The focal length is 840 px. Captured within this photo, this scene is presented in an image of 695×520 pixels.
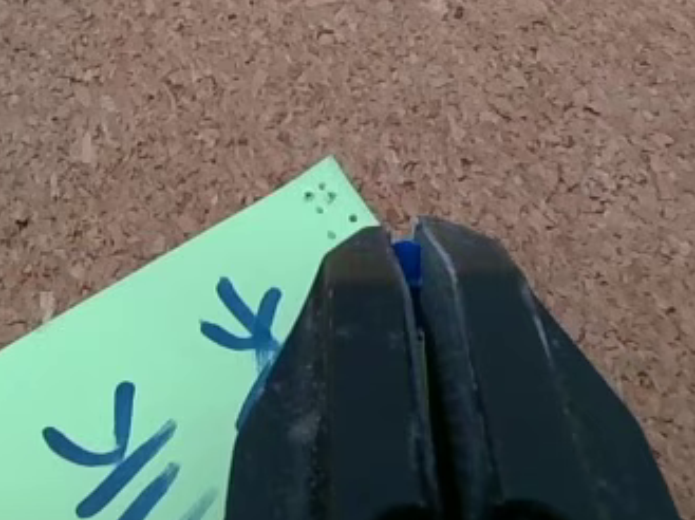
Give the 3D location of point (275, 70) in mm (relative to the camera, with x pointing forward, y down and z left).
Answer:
(129, -30, 11)

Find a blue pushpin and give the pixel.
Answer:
[408,265]

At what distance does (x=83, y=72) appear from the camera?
12.9 cm

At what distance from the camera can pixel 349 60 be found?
0.130 meters

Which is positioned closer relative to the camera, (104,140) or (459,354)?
(459,354)

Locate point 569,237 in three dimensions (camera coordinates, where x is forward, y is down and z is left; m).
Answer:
(0.115, -0.003, -0.031)

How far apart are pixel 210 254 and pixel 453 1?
61 mm

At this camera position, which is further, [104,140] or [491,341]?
[104,140]

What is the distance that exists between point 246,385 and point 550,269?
4.3 cm

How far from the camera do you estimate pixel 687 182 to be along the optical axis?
0.120 m

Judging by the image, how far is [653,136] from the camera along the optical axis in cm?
12.3

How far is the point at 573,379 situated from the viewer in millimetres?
72

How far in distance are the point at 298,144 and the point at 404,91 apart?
19 mm

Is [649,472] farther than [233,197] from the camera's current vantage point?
No

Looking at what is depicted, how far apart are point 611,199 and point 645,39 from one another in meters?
0.033

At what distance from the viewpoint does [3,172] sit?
0.120m

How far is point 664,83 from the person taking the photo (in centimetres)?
12.8

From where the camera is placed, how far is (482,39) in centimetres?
13.2
